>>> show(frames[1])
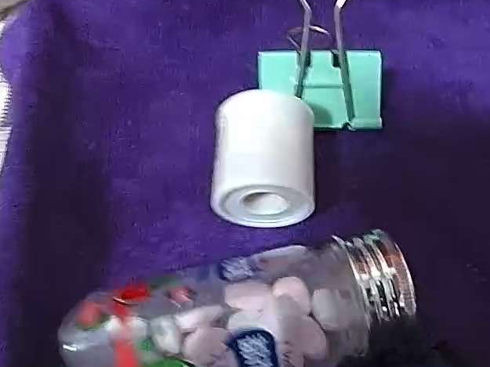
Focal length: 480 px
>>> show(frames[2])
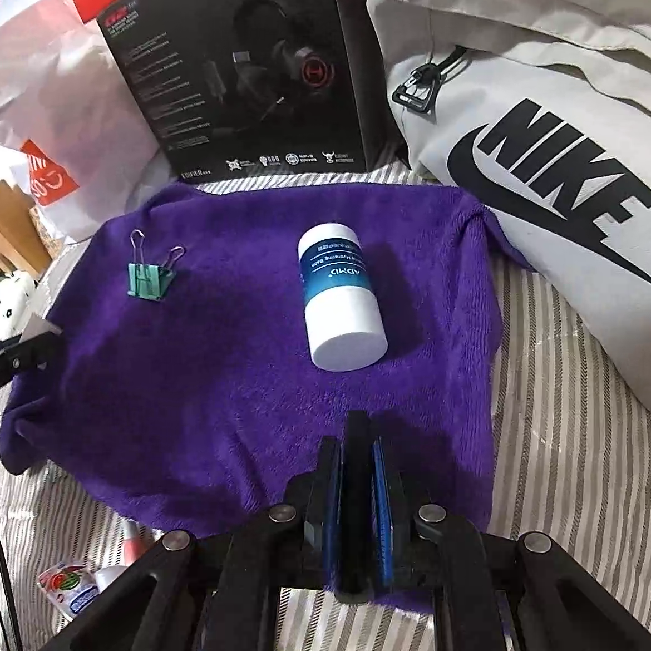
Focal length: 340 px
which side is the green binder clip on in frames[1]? Right.
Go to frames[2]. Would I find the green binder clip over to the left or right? Left.
